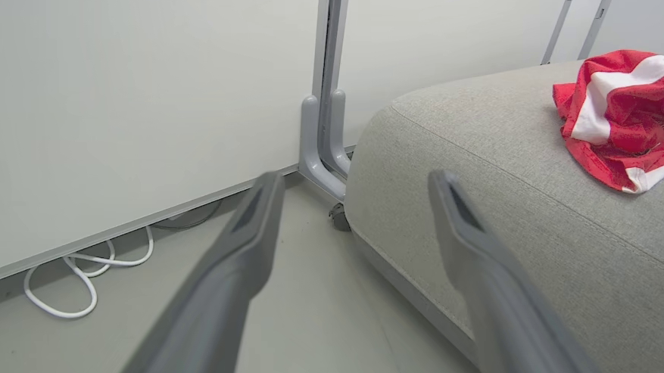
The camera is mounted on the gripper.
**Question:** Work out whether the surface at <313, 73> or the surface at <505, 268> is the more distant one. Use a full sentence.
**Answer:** As for the surface at <313, 73> and the surface at <505, 268>, the farther away is the surface at <313, 73>.

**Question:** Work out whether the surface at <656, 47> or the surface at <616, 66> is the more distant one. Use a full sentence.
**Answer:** As for the surface at <656, 47> and the surface at <616, 66>, the farther away is the surface at <656, 47>.

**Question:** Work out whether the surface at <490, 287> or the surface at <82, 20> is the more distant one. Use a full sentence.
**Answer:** As for the surface at <490, 287> and the surface at <82, 20>, the farther away is the surface at <82, 20>.

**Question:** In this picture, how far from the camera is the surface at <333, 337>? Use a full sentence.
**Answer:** The z-distance from the camera to the surface at <333, 337> is 601 mm.

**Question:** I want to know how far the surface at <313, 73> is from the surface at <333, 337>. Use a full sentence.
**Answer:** Measured point to point, the surface at <313, 73> and the surface at <333, 337> are 494 mm apart.

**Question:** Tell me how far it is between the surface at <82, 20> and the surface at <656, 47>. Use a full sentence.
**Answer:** The distance of the surface at <82, 20> from the surface at <656, 47> is about 1529 mm.

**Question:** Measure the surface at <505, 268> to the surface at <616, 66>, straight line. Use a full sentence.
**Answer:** The straight-line distance between the surface at <505, 268> and the surface at <616, 66> is 463 mm.

